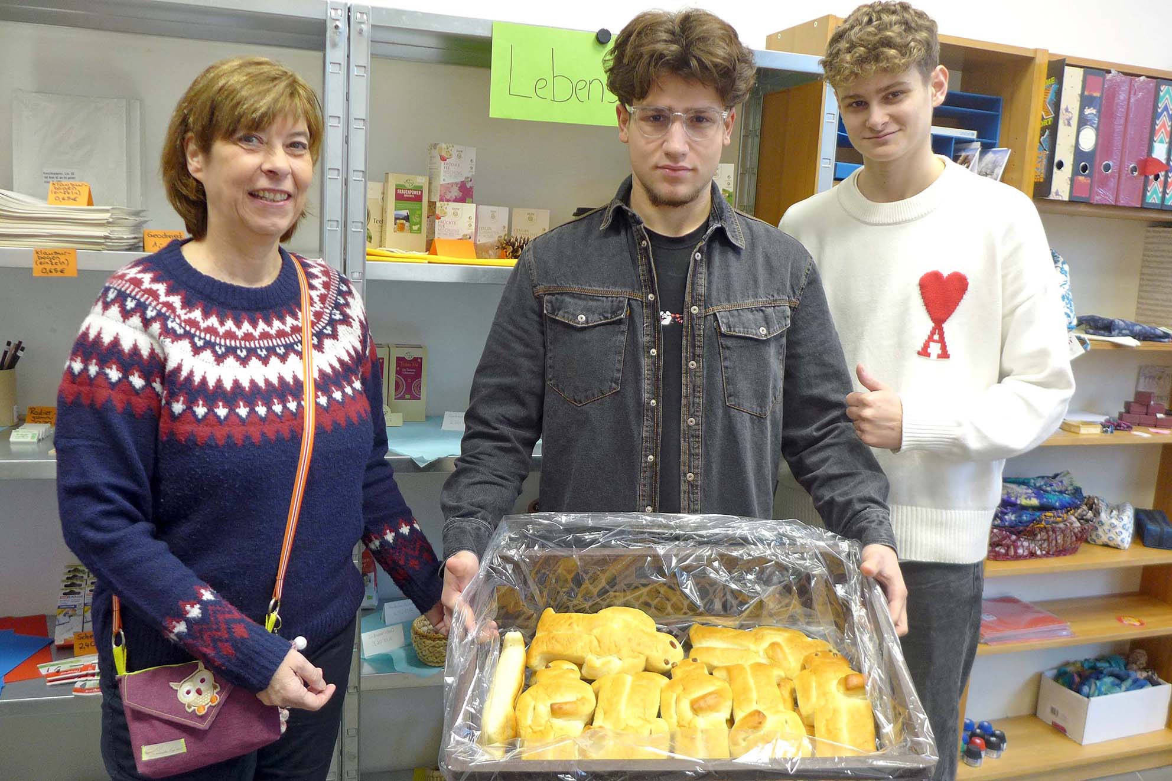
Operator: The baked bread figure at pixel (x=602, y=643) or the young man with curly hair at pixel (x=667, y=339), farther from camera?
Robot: The young man with curly hair
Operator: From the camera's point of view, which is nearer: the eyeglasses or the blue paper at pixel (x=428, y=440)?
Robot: The eyeglasses
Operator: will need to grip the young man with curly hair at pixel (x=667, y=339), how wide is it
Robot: 1.6 ft
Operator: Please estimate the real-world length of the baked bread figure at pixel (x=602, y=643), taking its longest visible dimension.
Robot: 0.6 ft
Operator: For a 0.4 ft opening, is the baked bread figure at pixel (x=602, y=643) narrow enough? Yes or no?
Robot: Yes
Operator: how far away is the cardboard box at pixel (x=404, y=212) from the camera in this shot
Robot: 7.0 ft
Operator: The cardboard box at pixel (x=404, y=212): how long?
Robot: 0.5 ft
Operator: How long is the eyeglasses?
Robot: 0.4 ft
